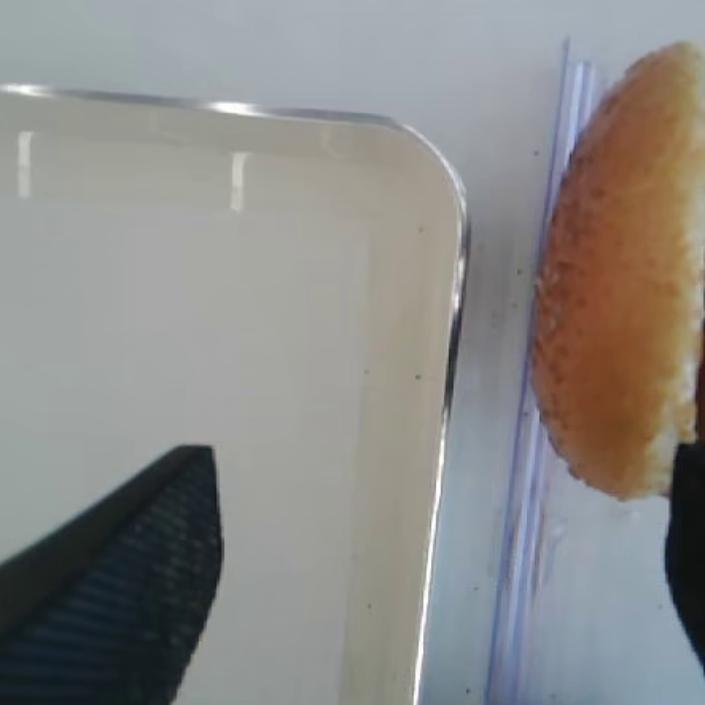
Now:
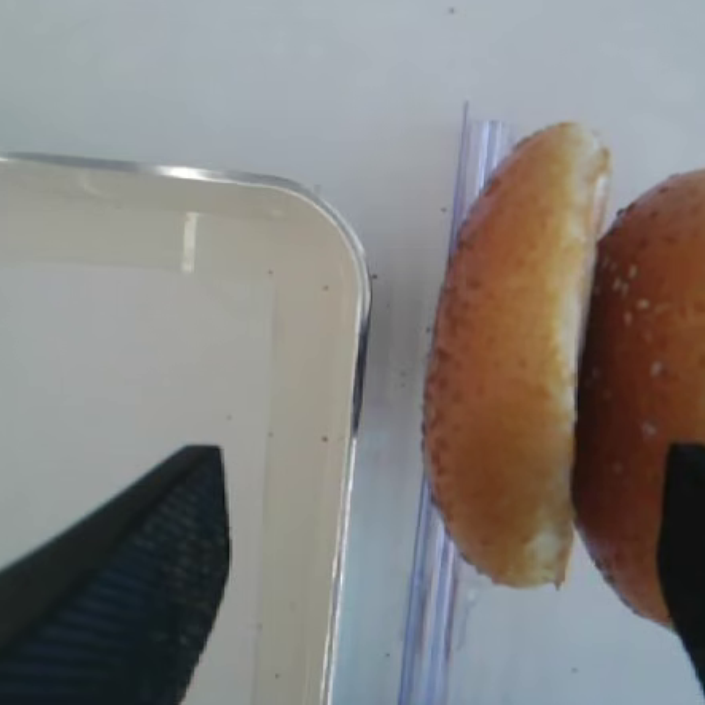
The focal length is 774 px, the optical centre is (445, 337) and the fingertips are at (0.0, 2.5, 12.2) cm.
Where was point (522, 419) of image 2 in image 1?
[650, 317]
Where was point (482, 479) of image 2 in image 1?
[604, 382]
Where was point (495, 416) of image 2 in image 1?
[622, 316]
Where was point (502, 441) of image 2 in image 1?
[627, 341]
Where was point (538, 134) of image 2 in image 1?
[652, 55]
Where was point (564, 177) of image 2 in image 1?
[689, 87]
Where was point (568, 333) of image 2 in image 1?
[698, 232]
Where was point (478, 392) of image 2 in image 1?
[604, 295]
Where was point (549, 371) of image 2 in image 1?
[679, 269]
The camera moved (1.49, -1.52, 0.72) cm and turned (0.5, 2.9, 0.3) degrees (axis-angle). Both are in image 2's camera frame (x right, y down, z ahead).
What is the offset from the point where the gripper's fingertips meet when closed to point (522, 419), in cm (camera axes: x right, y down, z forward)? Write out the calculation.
Same point in image 1: (650, 317)
Lens distortion: small
Corrected for the turn = (650, 317) rotated by (-0.5, -2.9, -0.3) degrees = (608, 323)
Disparity in y = 323 − 419 = -96 px
Pixels from centre = 323 − 337 = -14 px
Depth = (focal length × move down − pixels from centre × move ahead) / disparity = (774 × (-1.52) − (-14) × 0.72) / (-96) = (-1176.48 − (-10.08)) / (-96) = -1166.4 / (-96) = 12.2 cm
Right of the camera = (x − centre x) × depth / focal length = (522 − 445) × 12.2 / 774 = 1.2 cm
Down from the camera = (y − centre y) × depth / focal length = (419 − 337) × 12.2 / 774 = 1.3 cm
Offset = (right, down, depth) − fingertips = (1.2, 1.3, 12.2) − (0.0, 2.5, 12.2) = (1.2, -1.2, 0.0) cm
Is that point where the fingertips would close? maybe
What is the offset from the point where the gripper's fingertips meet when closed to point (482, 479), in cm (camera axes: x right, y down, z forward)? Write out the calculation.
Same point in image 1: (604, 382)
Lens distortion: small
Corrected for the turn = (604, 382) rotated by (-0.5, -2.9, -0.3) degrees = (564, 388)
Disparity in y = 388 − 479 = -91 px
Pixels from centre = 388 − 337 = 51 px
Depth = (focal length × move down − pixels from centre × move ahead) / disparity = (774 × (-1.52) − 51 × 0.72) / (-91) = (-1176.48 − 36.72) / (-91) = -1213.2 / (-91) = 13.3 cm
Right of the camera = (x − centre x) × depth / focal length = (482 − 445) × 13.3 / 774 = 0.6 cm
Down from the camera = (y − centre y) × depth / focal length = (479 − 337) × 13.3 / 774 = 2.4 cm
Offset = (right, down, depth) − fingertips = (0.6, 2.4, 13.3) − (0.0, 2.5, 12.2) = (0.6, -0.1, 1.1) cm
Is that point where the fingertips would close? maybe
